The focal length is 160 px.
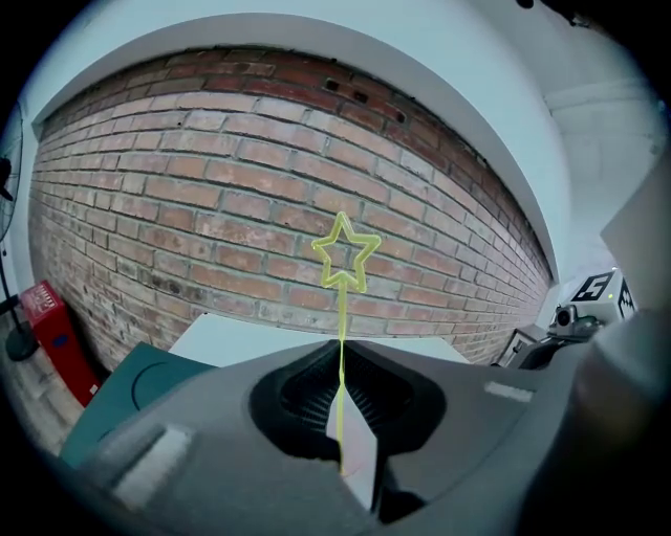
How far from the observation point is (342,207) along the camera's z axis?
0.341 m

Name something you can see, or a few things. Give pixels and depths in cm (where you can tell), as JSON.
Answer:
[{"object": "thin yellow star stick", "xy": [343, 254], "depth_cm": 36.8}, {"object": "box", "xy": [127, 397]}]

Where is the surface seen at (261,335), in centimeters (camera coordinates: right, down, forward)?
(-17.4, 16.1, 32.6)

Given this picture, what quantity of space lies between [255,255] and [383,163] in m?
0.367

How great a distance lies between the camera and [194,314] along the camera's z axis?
1.033 ft

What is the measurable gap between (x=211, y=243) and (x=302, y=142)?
296 millimetres

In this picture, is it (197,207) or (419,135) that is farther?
(419,135)

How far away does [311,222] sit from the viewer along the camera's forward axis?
33.4 cm

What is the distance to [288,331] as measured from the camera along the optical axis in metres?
0.374

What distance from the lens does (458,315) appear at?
0.539 m

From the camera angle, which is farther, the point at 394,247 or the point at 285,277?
the point at 394,247

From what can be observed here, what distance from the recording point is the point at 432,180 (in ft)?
1.225

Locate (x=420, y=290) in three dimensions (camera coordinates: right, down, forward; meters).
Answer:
(0.257, 0.077, 0.451)

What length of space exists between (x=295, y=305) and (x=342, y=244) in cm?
18.5

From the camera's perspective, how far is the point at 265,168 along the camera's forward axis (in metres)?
0.284

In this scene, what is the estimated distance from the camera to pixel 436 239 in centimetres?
42.0

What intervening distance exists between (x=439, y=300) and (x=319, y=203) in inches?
19.51
